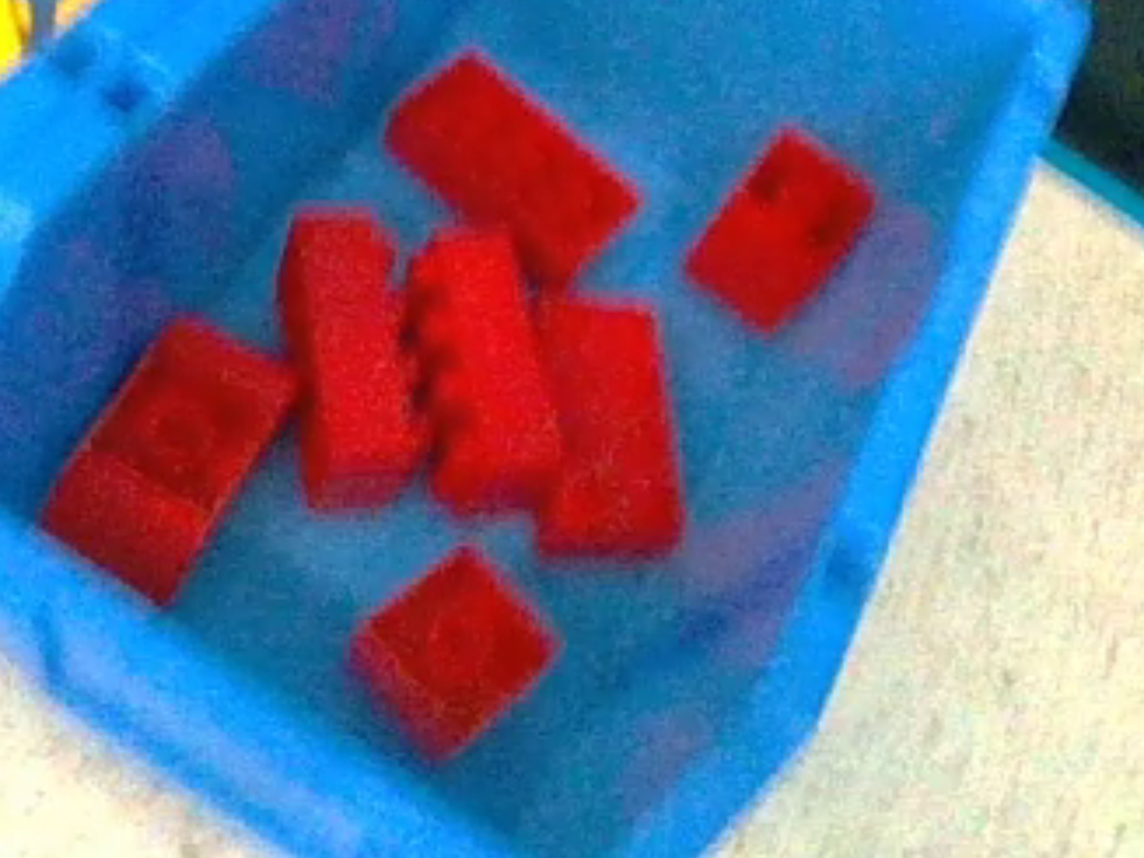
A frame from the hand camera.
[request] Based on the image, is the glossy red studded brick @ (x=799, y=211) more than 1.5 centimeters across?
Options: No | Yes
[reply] Yes
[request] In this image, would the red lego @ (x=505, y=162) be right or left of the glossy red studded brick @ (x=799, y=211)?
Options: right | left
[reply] left
